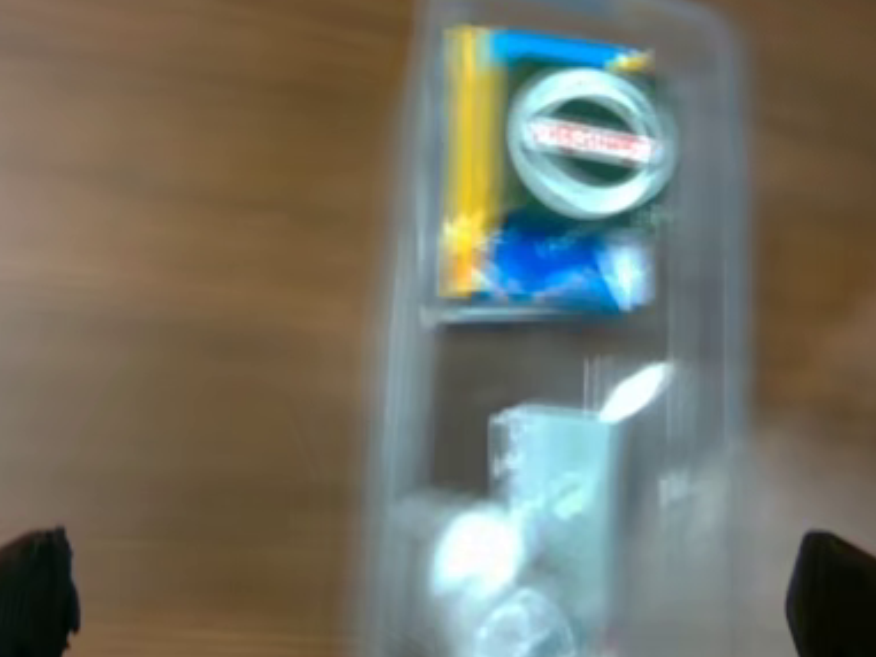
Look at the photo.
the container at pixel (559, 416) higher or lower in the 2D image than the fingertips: higher
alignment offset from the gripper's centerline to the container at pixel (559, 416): right by 6.0 cm and down by 13.2 cm
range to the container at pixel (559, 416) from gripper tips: 27.0 cm
